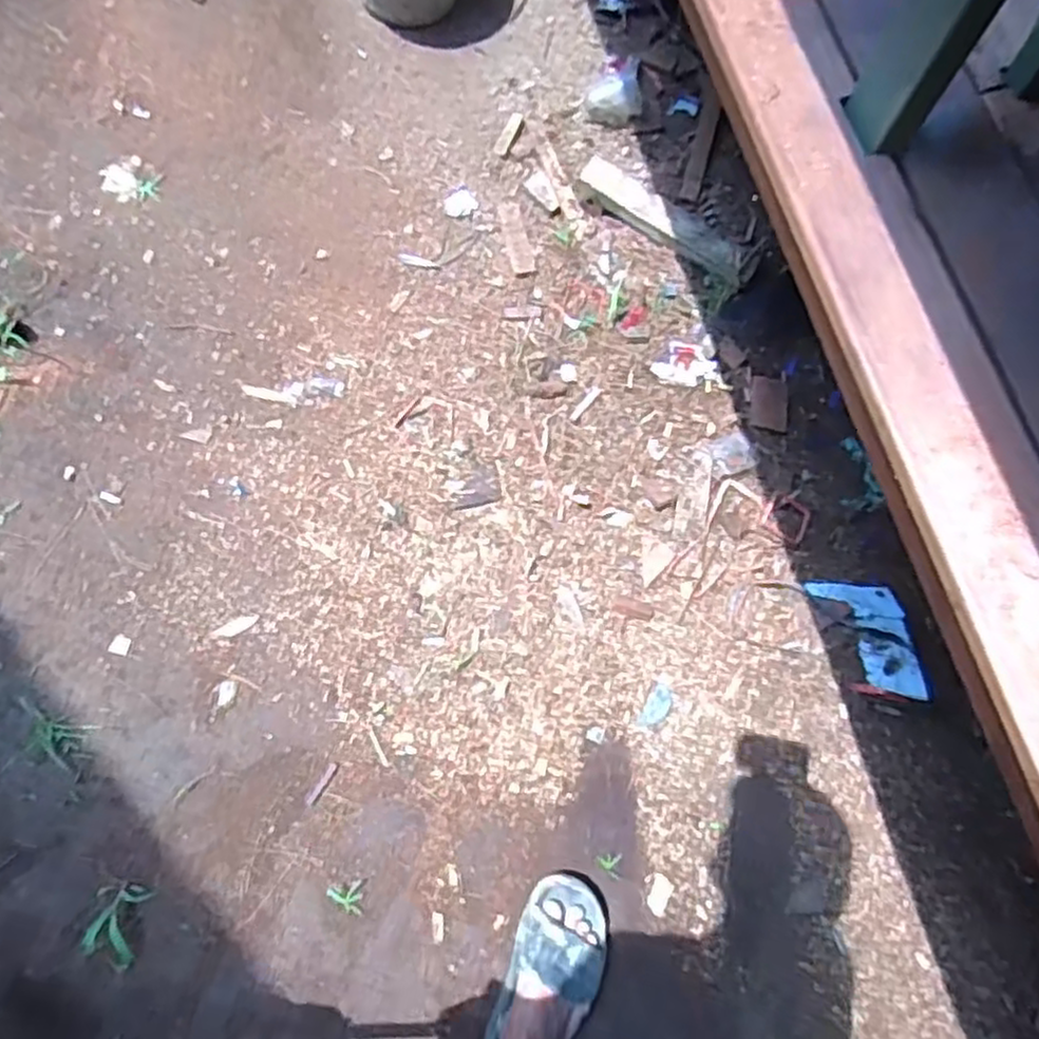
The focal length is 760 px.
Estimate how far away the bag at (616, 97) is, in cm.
138.4
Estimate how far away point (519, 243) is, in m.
1.32
